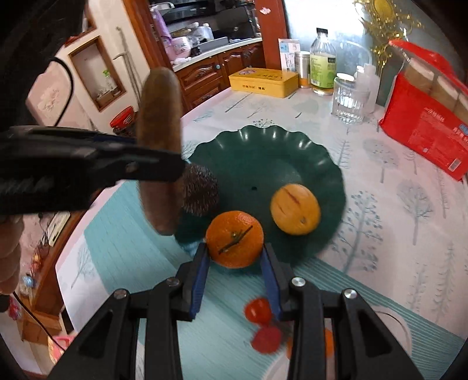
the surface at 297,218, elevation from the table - 0.045 m
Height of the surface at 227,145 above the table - 0.016 m
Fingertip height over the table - 0.076 m
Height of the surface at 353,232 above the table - 0.000 m
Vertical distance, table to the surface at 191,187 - 0.056 m
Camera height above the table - 0.202 m
